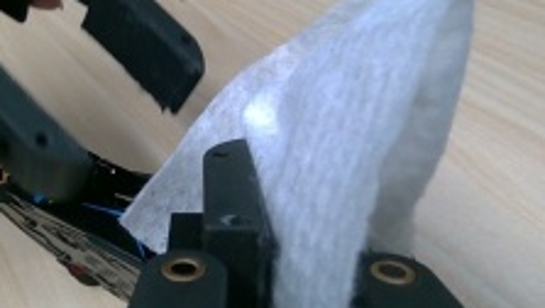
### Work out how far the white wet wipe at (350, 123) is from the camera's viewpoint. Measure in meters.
0.082 m

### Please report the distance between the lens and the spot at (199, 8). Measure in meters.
0.313 m

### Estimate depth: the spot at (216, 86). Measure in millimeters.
260 mm

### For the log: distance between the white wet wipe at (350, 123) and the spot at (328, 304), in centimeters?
2.7 cm

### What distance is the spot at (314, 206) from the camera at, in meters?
0.079 m

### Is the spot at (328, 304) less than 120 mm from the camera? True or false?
True

